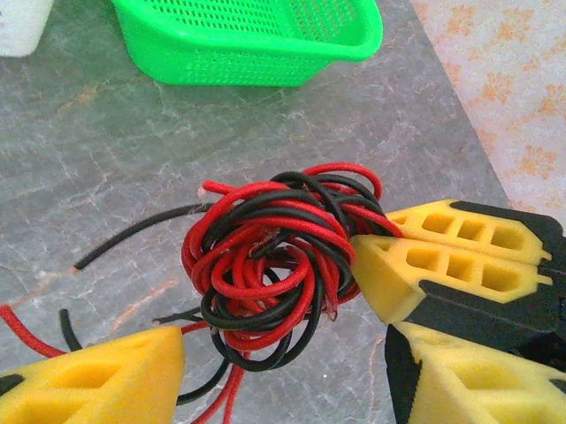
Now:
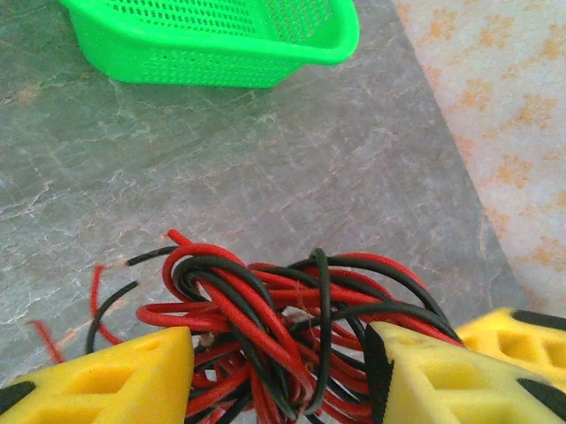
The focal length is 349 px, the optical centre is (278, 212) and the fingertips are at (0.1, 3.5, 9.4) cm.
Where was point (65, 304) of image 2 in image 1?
[124, 282]
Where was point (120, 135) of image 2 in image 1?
[166, 132]
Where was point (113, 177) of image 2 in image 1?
[161, 169]
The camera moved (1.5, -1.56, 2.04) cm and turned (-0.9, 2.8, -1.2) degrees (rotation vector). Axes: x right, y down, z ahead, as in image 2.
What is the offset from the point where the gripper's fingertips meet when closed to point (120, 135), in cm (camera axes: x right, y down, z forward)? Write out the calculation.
Match in image 1: (166, 132)
Lens distortion: small
Corrected for the turn = (166, 132) rotated by (0.9, -2.8, 1.2) degrees = (148, 122)
Shift in x = 148 - 120 = 28 px
Pixels from centre = 148 - 278 = -130 px
Depth = (focal length · move right - pixels from centre · move ahead) / shift = (349 · 1.5 - (-130) · 2.04) / 28 = (523.5 - (-265.2)) / 28 = 788.7 / 28 = 28.2 cm
Right of the camera ≈ -12.9 cm
Down from the camera ≈ -6.3 cm
Offset = (right, down, depth) - fingertips = (-12.9, -6.3, 28.2) - (0.1, 3.5, 9.4) = (-13.0, -9.8, 18.8) cm
Between the fingers? no
